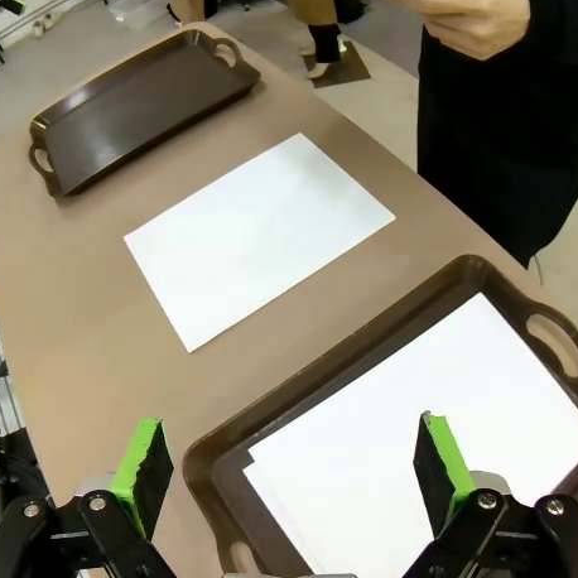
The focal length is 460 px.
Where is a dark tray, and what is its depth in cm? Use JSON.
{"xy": [177, 82], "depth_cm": 75.6}
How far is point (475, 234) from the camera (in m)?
0.521
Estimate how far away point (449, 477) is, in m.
0.102
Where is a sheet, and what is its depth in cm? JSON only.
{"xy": [230, 249], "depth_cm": 55.9}
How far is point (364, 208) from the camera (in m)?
0.562
